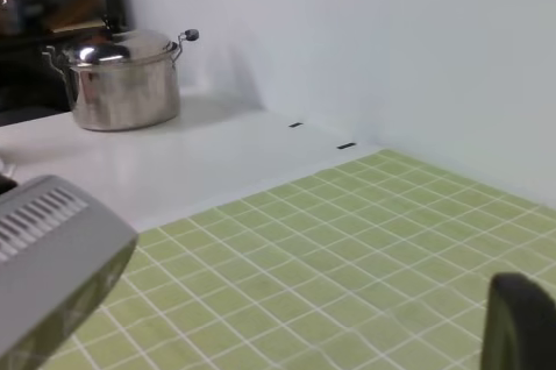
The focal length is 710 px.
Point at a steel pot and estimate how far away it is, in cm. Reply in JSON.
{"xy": [120, 77], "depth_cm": 124.5}
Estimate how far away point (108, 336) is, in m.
0.64
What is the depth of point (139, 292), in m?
0.71
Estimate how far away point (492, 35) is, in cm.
85.2
